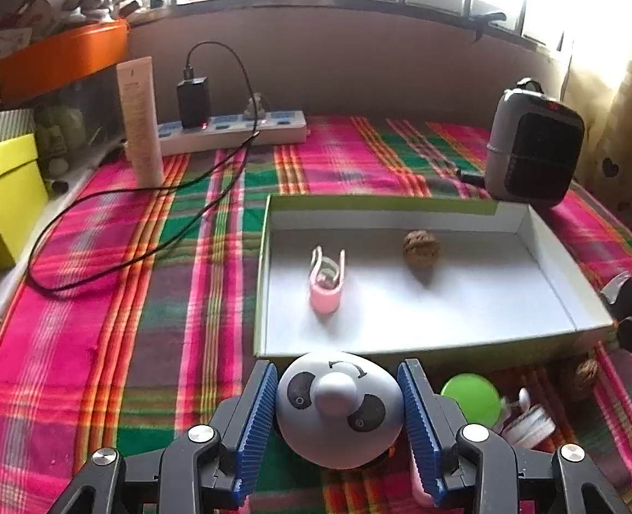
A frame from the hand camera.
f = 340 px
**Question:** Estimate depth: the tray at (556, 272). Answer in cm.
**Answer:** 23.3

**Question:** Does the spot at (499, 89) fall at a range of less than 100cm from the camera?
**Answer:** Yes

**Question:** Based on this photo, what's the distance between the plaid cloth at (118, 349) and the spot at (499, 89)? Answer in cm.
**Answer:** 77.3

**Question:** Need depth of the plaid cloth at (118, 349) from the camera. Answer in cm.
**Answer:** 18.9

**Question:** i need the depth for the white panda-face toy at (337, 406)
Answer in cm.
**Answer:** 9.6

